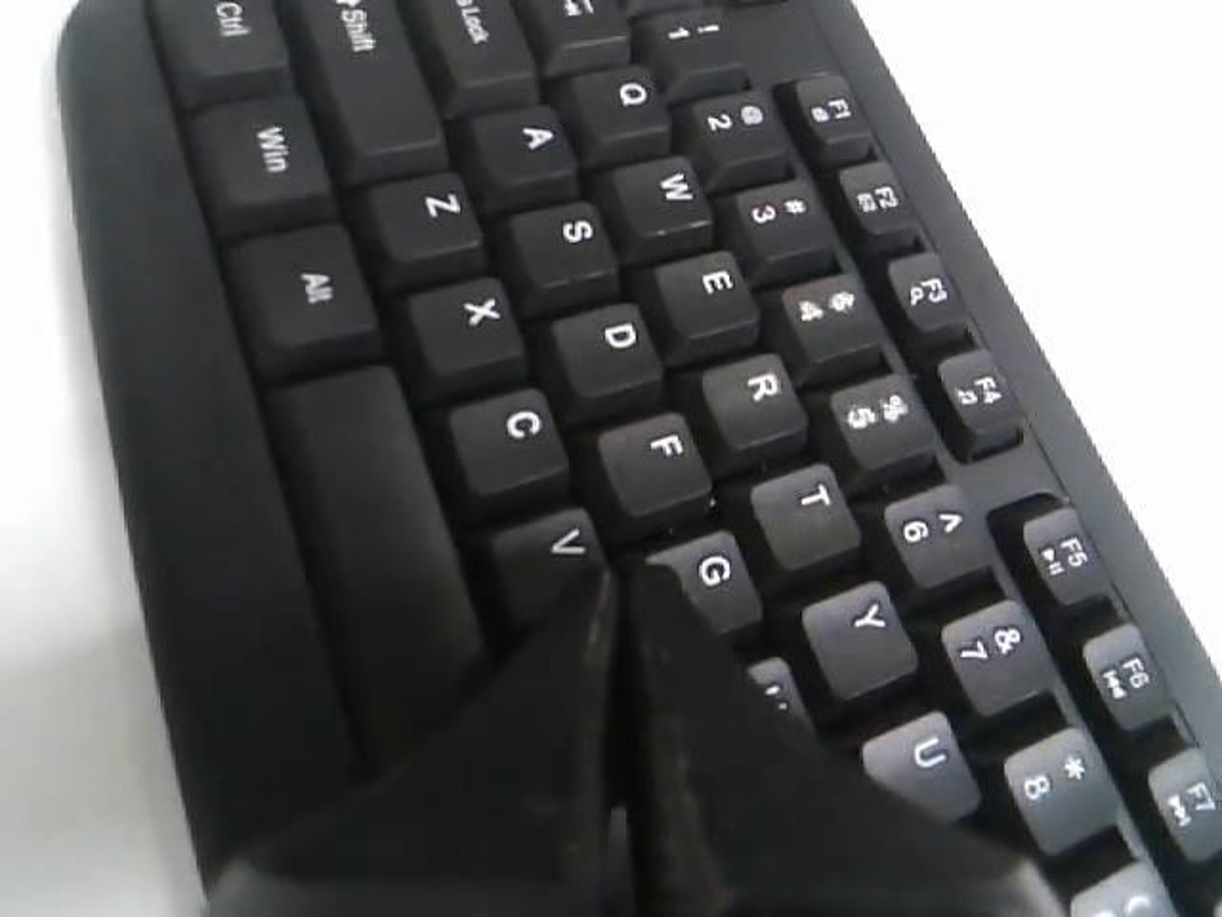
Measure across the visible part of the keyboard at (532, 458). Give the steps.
True span ~ 15.3 cm
Endpoints: (117, 458), (1096, 458)
Span in the image = 1096 - 117 = 979 px
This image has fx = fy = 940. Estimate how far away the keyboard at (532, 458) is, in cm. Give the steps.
Depth = focal length * true span / span in the image = 940 * 15.3 / 979 = 14.7 cm
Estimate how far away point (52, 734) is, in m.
0.125
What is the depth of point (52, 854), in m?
0.121
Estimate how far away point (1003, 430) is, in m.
0.155
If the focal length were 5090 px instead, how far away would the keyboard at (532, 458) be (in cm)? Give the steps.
Depth = focal length * true span / span in the image = 5090 * 15.3 / 979 = 79.5 cm
